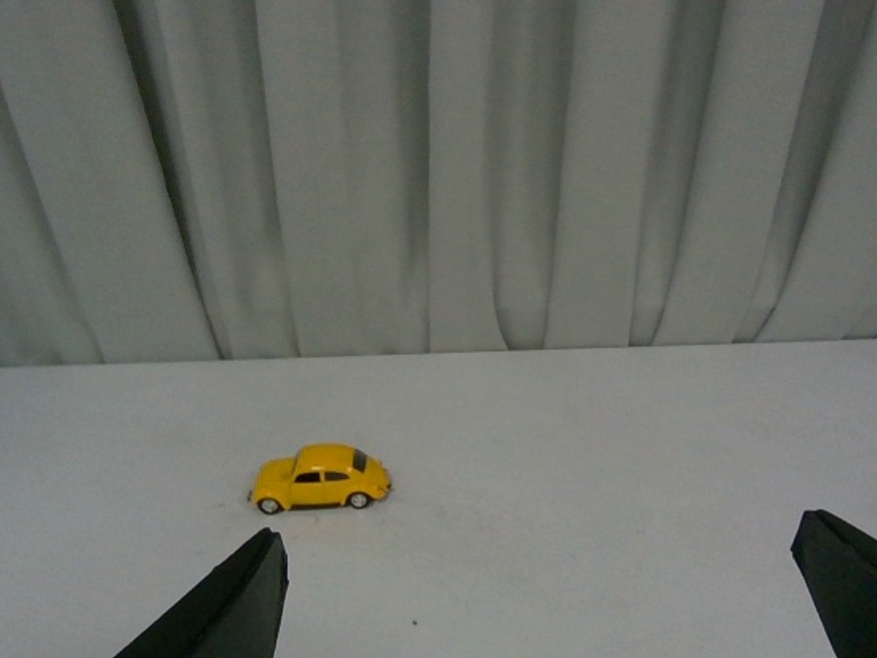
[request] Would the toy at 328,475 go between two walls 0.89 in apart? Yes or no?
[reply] No
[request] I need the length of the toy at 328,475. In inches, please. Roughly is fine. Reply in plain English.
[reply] Probably 4 in.
